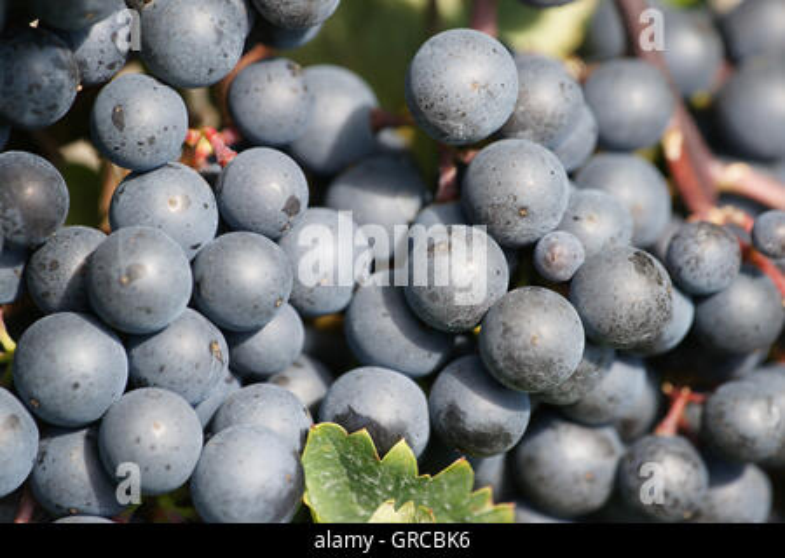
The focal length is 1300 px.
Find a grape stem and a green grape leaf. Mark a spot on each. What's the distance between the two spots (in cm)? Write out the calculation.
Grape stem: pixel (674, 410), depth ≈ 18.5 cm
Green grape leaf: pixel (386, 480), depth ≈ 16.4 cm
Gap across the image ≈ 4.2 cm
Depth gap = 18.5 − 16.4 = 2.1 cm
Straight-line distance = √(gap across the image² + depth gap²) = √(4.2² + 2.1²) = 4.7 cm
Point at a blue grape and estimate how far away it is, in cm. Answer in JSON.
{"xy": [461, 86], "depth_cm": 16.2}
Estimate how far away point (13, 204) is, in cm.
15.3
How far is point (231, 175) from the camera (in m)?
0.17
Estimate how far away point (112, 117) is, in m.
0.16
